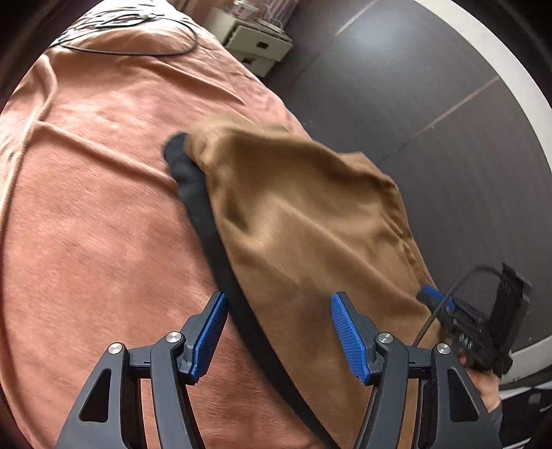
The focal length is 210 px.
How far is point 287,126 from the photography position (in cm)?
26.6

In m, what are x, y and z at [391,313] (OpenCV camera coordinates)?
(0.101, 0.065, 0.159)

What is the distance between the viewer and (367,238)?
18.8cm

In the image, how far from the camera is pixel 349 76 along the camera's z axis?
0.79 metres

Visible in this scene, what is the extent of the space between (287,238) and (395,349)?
0.08 metres

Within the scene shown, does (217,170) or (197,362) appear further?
(217,170)

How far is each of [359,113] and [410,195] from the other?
483 mm

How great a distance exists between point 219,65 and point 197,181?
263 millimetres

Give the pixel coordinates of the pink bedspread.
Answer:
(93,193)

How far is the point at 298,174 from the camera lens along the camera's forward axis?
0.17 metres

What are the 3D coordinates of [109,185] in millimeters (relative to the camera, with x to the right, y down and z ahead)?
(-123, -39, 116)

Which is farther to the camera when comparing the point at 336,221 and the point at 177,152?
the point at 336,221

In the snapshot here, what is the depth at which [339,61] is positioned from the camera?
0.77m

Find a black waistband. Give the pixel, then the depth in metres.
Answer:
(207, 225), 0.119 metres

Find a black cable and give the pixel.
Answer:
(131, 55)

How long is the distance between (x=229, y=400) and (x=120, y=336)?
7.9 centimetres

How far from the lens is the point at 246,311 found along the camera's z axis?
115 millimetres

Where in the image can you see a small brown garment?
[304,214]

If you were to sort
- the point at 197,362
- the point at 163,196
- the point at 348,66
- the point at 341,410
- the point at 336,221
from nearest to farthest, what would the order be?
1. the point at 197,362
2. the point at 341,410
3. the point at 163,196
4. the point at 336,221
5. the point at 348,66

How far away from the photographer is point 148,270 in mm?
115

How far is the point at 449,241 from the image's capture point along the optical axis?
2.724 feet
